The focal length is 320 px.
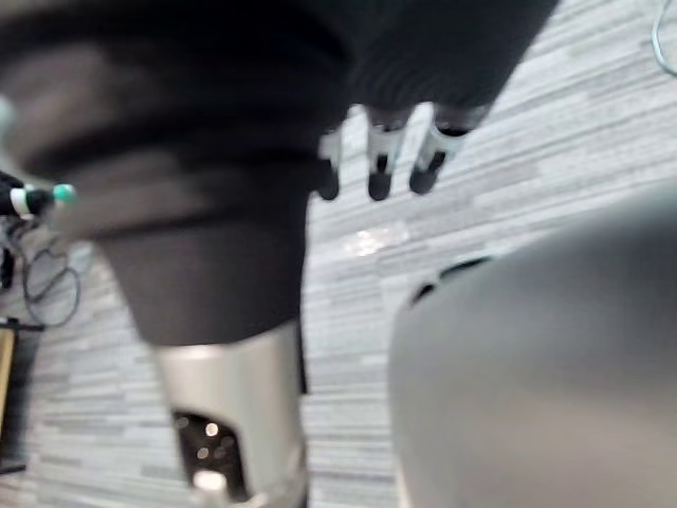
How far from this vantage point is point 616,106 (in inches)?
21.69

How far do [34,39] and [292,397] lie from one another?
6.2 centimetres

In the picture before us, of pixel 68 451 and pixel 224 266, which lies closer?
pixel 224 266

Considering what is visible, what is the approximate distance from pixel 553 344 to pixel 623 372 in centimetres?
1.5

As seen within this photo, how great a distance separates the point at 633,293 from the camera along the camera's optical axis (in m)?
0.075

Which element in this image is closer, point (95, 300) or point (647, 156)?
point (647, 156)

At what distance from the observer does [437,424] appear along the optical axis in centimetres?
11.1

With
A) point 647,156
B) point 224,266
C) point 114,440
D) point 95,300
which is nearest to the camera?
point 224,266

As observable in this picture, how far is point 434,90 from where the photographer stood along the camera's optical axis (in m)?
0.094

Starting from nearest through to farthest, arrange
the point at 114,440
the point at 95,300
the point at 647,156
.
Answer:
1. the point at 647,156
2. the point at 114,440
3. the point at 95,300

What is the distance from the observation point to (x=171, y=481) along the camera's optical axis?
2.534ft

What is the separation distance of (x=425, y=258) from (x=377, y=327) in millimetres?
167

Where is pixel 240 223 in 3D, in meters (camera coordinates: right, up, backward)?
(-0.013, 0.006, -0.047)

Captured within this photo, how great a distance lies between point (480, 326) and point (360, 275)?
0.583 m

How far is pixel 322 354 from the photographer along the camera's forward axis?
2.218 feet

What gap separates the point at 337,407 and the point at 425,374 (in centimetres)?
56.2

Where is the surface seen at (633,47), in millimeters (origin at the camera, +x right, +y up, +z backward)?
(551, 399, -565)

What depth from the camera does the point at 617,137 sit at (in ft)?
1.763

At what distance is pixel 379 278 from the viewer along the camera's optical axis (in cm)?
66.4

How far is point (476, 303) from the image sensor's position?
4.28 inches

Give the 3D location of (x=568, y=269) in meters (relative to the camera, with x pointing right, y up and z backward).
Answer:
(0.066, -0.001, -0.089)

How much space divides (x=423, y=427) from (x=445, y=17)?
0.122 meters

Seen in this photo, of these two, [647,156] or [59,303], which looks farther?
[59,303]
